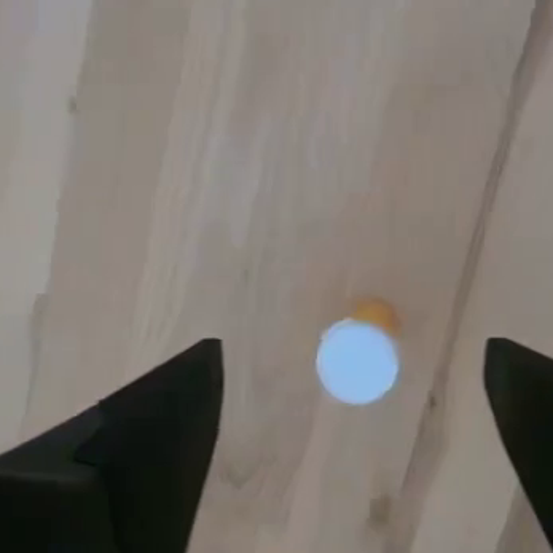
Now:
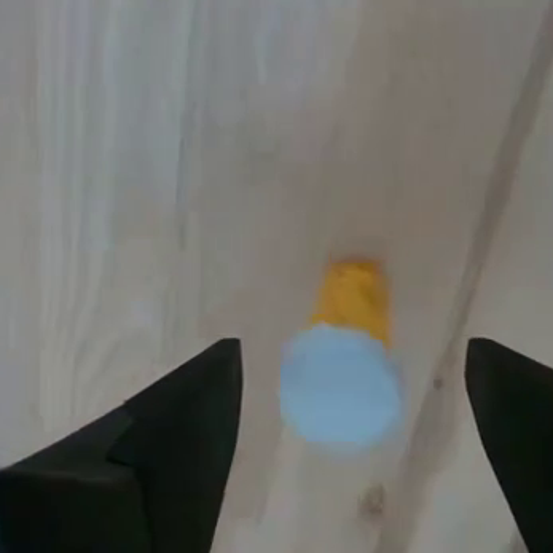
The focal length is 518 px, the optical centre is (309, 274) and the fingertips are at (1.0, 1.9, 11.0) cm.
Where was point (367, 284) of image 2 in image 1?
[380, 309]
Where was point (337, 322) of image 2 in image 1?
[357, 318]
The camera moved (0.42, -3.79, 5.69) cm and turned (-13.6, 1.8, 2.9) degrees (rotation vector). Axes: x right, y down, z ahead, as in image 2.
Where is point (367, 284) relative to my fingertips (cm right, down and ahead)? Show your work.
Match in image 1: (380, 309)
Lens distortion: small
With the camera's turn undone = (380, 309) rotated by (13.6, -1.8, -2.9) degrees = (363, 182)
Disparity in y = 182 - 284 = -102 px
Pixels from centre = 182 - 274 = -92 px
Depth = (focal length * move down - pixels from centre * move ahead) / disparity = (518 * (-3.79) - (-92) * 5.69) / (-102) = (-1963.22 - (-523.48)) / (-102) = -1439.74 / (-102) = 14.1 cm
Right of the camera = (x - centre x) * depth / focal length = (367 - 309) * 14.1 / 518 = 1.6 cm
Down from the camera = (y - centre y) * depth / focal length = (284 - 274) * 14.1 / 518 = 0.3 cm
From the fingertips = (right, down, depth) - fingertips = (1.6, 0.3, 14.1) - (1.0, 1.9, 11.0) = (0.6, -1.6, 3.1) cm
Between the fingers? no
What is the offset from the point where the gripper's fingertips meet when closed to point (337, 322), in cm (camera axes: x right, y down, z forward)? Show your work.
Match in image 1: (357, 318)
Lens distortion: small
With the camera's turn undone = (357, 318) rotated by (13.6, -1.8, -2.9) degrees = (340, 192)
Disparity in y = 192 - 322 = -130 px
Pixels from centre = 192 - 274 = -82 px
Depth = (focal length * move down - pixels from centre * move ahead) / disparity = (518 * (-3.79) - (-82) * 5.69) / (-130) = (-1963.22 - (-466.58)) / (-130) = -1496.64 / (-130) = 11.5 cm
Right of the camera = (x - centre x) * depth / focal length = (337 - 309) * 11.5 / 518 = 0.6 cm
Down from the camera = (y - centre y) * depth / focal length = (322 - 274) * 11.5 / 518 = 1.1 cm
From the fingertips = (right, down, depth) - fingertips = (0.6, 1.1, 11.5) - (1.0, 1.9, 11.0) = (-0.4, -0.8, 0.5) cm
Between the fingers? maybe
